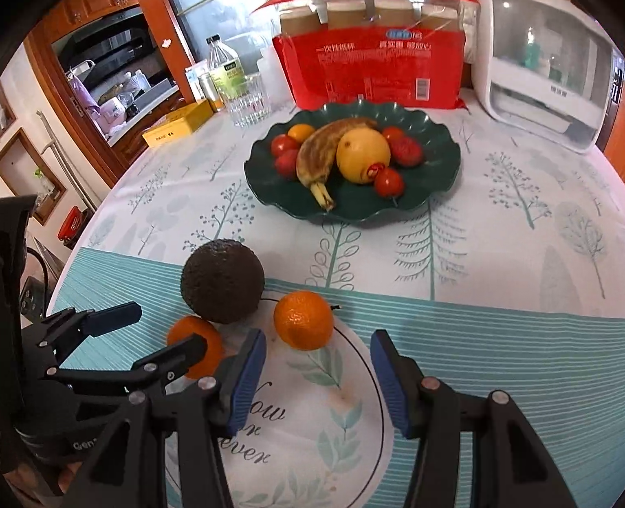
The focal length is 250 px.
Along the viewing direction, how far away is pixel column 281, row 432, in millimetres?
134 mm

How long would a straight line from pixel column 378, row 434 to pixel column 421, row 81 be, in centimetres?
43.1 cm

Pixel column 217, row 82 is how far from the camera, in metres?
0.431 m

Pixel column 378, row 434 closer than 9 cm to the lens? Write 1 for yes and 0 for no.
0

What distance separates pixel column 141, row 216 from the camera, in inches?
12.7 in

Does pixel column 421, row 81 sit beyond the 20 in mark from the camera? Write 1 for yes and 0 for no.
0

